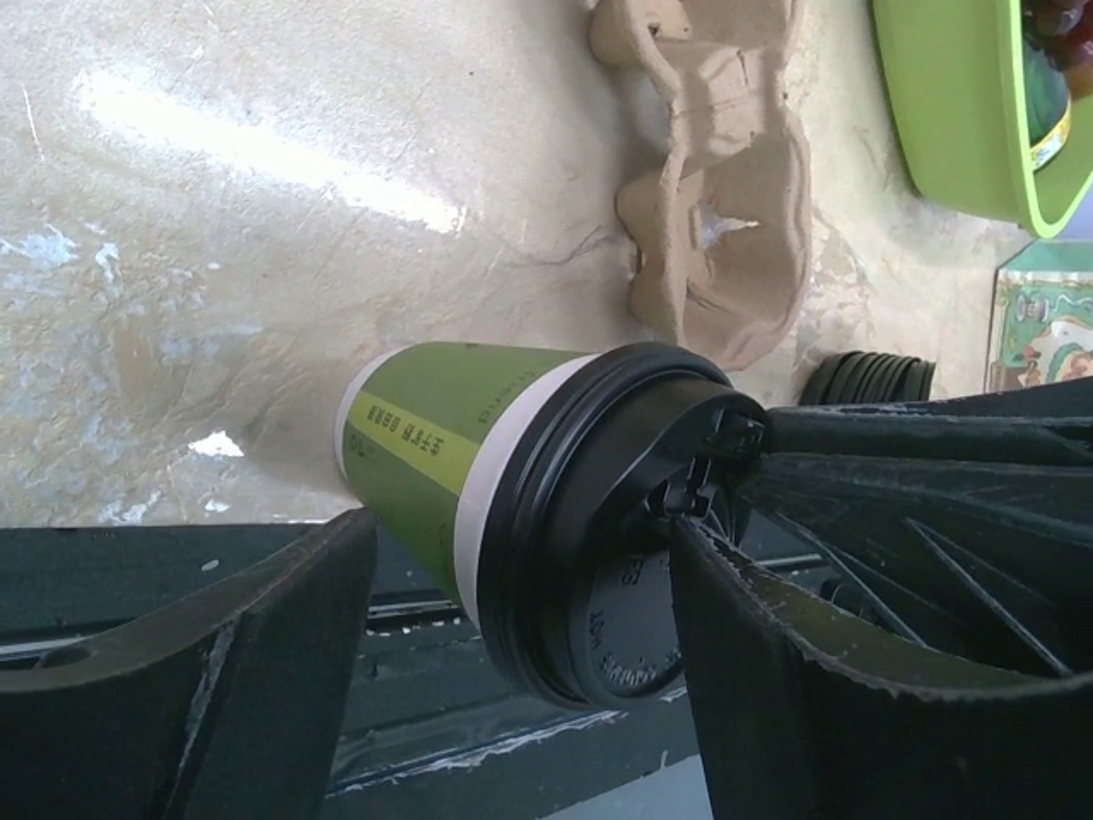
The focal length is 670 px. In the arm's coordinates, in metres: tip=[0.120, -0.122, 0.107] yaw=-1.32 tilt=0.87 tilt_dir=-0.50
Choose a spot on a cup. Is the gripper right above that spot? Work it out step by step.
Cup: at (436, 456)
Going straight down, the gripper lands at: (520, 525)
Offset right in the image ≈ -0.009 m
Offset up in the image ≈ 0.013 m
Image right, in the arm's axes = (cos(yaw), sin(yaw)) = (cos(-1.32), sin(-1.32)) = (0.248, -0.969)
Image up, in the arm's axes = (-sin(yaw), cos(yaw)) = (0.969, 0.248)
Move = offset right × image right + offset up × image up = -0.009 × (0.248, -0.969) + 0.013 × (0.969, 0.248) = (0.010, 0.012) m
Goal = tip + move = (0.120, -0.122) + (0.010, 0.012) = (0.130, -0.110) m
Length of the move = √(0.010² + 0.012²) = 0.016 m
Lined up (within 0.02 m)? 0.016 < 0.02, so yes
